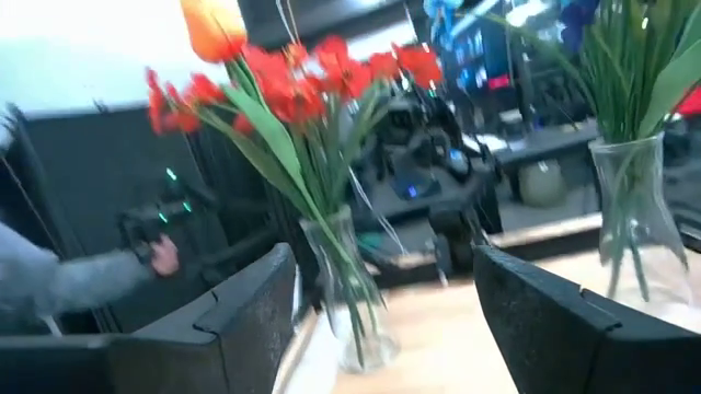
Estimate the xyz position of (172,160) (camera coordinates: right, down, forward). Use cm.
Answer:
(-130.5, -26.3, 248.8)

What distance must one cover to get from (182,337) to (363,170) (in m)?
0.617

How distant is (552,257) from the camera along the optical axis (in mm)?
724

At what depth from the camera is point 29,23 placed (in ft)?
6.759

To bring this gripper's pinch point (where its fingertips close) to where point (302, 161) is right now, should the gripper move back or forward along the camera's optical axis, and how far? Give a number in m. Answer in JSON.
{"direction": "forward", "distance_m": 0.167}

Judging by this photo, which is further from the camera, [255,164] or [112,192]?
[112,192]

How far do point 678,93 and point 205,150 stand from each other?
9.581 ft

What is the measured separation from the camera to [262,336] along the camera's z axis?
0.077 metres

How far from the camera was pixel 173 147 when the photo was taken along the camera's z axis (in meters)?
2.518

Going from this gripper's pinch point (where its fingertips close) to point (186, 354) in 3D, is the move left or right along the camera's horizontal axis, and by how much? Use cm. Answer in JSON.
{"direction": "left", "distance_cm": 3.5}

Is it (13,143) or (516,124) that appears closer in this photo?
(516,124)

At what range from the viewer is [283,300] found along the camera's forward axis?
91 millimetres

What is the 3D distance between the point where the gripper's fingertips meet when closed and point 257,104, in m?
0.161

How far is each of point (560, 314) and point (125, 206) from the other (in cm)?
261.4

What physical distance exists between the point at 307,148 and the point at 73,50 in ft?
9.012

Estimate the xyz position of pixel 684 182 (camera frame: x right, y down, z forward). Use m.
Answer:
(2.703, -0.127, 2.898)

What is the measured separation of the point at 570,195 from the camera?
3.162 m

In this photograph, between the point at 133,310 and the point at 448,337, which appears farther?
the point at 133,310

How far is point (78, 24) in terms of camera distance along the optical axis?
7.369 feet

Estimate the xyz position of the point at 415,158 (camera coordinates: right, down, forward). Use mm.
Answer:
(102, -69, 618)

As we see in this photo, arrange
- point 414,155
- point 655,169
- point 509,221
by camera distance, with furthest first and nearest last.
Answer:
point 509,221, point 414,155, point 655,169

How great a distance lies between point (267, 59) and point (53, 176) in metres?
2.356

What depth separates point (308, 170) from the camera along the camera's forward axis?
11.07 inches

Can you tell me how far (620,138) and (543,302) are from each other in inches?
9.83

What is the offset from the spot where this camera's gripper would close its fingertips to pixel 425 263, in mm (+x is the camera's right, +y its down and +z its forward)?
(147, 133, 709)

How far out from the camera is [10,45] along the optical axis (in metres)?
1.977

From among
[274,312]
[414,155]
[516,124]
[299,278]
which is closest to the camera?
[274,312]
